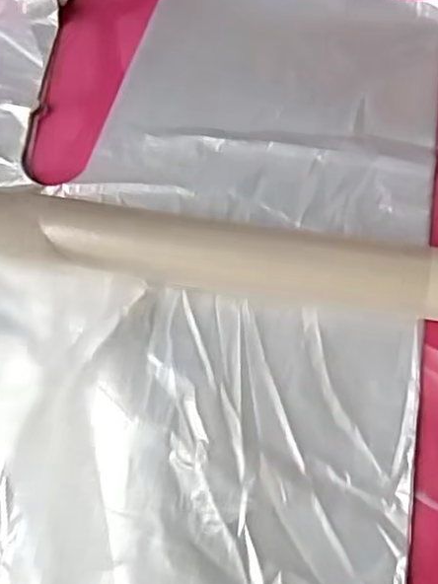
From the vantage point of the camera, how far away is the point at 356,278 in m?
0.34

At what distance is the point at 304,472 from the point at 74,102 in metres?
0.27

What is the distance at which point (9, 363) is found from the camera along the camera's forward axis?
37.4cm

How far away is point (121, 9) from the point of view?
1.403ft

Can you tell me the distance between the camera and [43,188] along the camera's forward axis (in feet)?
1.30

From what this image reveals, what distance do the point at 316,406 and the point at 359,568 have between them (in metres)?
0.08

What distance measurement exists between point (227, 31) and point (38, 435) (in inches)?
10.81

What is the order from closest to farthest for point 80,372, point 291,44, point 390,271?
point 390,271 → point 80,372 → point 291,44

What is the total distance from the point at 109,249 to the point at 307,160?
12.8cm

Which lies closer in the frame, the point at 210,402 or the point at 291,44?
the point at 210,402

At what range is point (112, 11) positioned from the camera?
42.9 cm

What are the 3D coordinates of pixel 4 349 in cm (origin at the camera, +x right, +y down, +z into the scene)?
(-11.8, 3.1, 37.7)

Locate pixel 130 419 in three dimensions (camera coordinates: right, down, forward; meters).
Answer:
(-0.046, 0.067, 0.356)

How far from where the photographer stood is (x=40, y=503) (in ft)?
1.15

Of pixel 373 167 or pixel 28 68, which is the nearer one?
pixel 373 167

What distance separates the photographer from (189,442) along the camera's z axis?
35.2 centimetres

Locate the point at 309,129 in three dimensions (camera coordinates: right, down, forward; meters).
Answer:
(0.056, -0.101, 0.384)

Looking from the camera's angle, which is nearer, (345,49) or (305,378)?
(305,378)

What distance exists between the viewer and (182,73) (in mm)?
410

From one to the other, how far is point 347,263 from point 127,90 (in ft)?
0.62

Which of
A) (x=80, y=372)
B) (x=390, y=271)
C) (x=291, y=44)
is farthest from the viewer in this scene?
(x=291, y=44)

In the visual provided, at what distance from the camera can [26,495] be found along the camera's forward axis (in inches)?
13.91

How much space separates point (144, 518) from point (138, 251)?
137mm
